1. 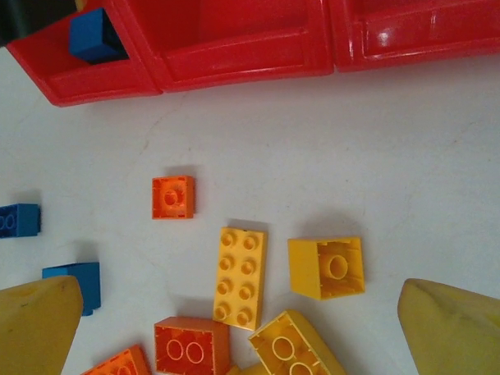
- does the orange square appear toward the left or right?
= left
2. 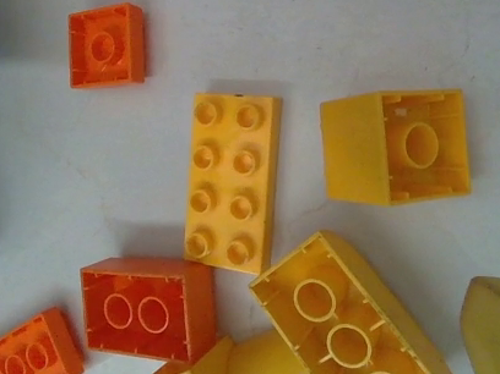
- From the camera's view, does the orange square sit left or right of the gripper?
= left
